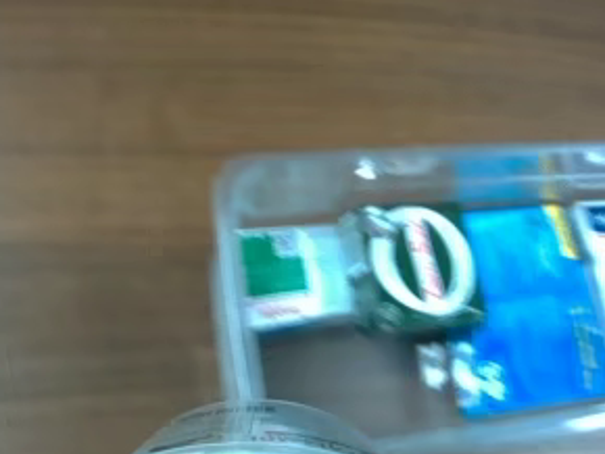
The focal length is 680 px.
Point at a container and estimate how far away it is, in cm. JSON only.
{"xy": [334, 365], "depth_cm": 37.1}
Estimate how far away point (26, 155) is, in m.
0.365
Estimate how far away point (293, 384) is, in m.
0.363
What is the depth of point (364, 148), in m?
0.412
